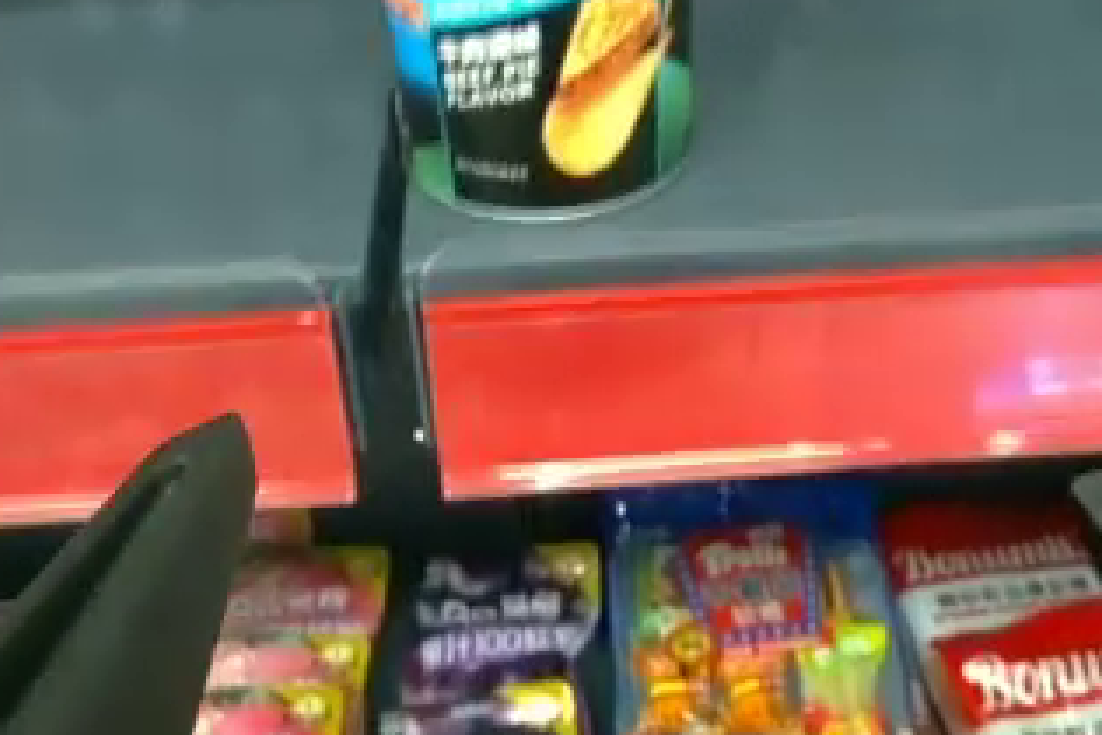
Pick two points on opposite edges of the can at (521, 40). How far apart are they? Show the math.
True size ~ 5.7 cm
Edge pixels: (393, 40), (687, 40)
Size in the image = 687 - 393 = 294 px
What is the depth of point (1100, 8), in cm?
29.3
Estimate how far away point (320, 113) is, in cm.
27.0
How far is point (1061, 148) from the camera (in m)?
0.248
